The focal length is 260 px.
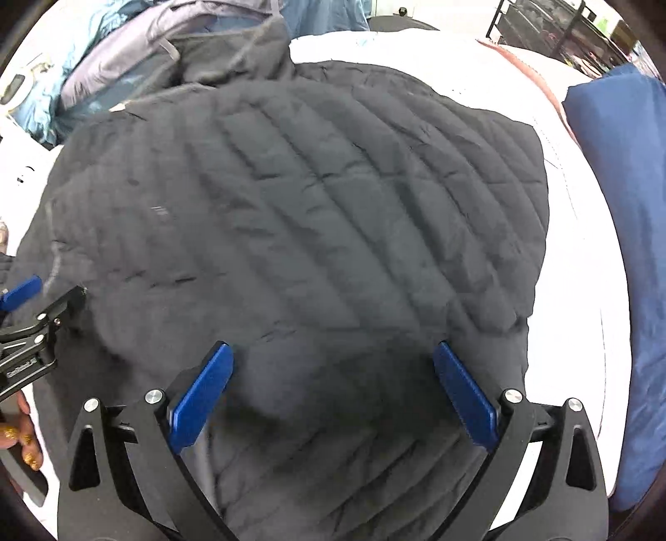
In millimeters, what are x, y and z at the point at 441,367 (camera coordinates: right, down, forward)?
(49, 43, 103)

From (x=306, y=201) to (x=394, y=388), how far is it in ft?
0.336

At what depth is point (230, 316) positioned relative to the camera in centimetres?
11.7

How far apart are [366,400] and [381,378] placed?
13 millimetres

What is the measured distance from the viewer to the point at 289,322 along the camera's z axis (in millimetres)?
118

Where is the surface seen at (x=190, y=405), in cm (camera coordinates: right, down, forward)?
(-4.9, 4.6, 6.9)

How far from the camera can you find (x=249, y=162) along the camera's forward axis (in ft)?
0.418

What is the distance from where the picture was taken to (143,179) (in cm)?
12.4

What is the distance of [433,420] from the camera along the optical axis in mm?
110

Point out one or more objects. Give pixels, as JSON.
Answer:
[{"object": "white bed", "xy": [583, 250]}]

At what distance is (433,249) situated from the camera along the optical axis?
12.1 centimetres

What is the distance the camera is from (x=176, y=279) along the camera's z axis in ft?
0.393

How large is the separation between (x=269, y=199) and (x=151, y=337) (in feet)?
0.327

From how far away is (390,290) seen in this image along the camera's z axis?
0.119m

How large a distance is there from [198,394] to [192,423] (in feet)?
0.037
